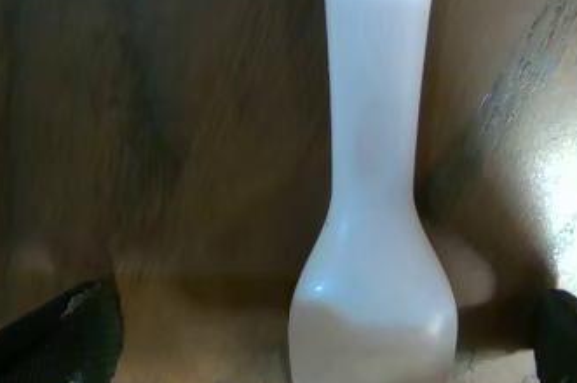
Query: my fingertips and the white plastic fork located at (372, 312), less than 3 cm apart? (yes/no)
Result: yes
